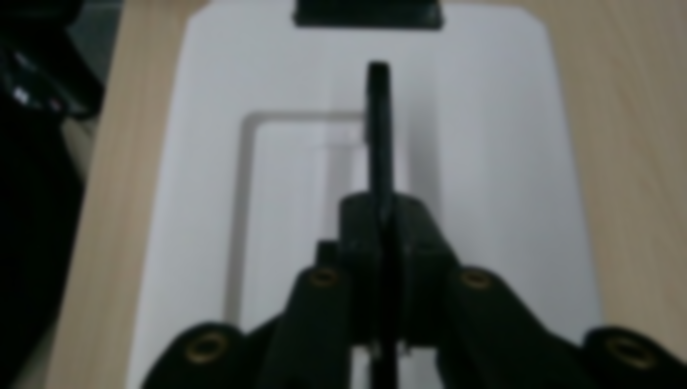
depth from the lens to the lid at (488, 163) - 13.5 cm
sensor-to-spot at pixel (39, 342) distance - 36.8 cm
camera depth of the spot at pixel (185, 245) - 12.5 cm
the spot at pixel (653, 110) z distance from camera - 30.6 cm
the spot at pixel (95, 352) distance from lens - 28.6 cm
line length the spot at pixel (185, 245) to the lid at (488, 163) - 11.7 cm
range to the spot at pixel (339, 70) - 15.6 cm
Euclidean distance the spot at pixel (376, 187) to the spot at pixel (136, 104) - 33.7 cm
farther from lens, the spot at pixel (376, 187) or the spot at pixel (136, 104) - The spot at pixel (136, 104)
